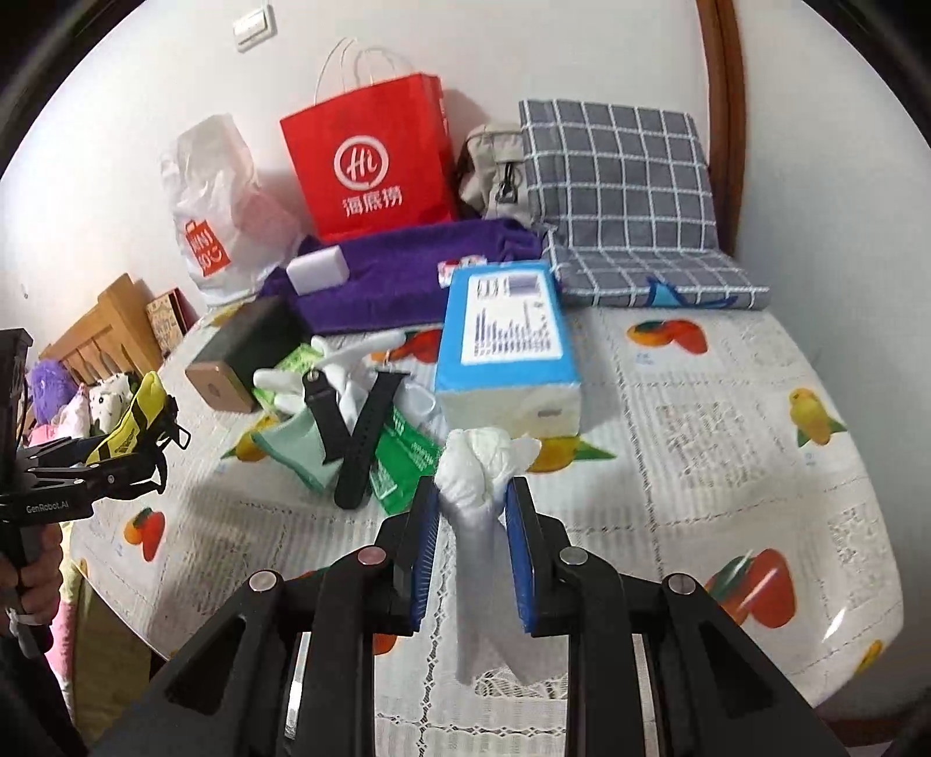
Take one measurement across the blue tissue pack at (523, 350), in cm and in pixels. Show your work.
Physical span ≈ 8.7 cm
Opposite edges: (438, 356), (571, 347)
Span in the image = √((571 - 438)² + (356 - 347)²) = 133 px
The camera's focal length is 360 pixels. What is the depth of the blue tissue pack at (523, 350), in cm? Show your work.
Distance from the camera = focal length · physical span / span in the image = 360 · 8.7 / 133 = 23.5 cm
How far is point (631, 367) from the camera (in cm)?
28.1
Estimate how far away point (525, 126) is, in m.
0.351
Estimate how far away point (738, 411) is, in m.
0.232
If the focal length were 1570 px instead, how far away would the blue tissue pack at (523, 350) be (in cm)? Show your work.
Distance from the camera = focal length · physical span / span in the image = 1570 · 8.7 / 133 = 102.7 cm
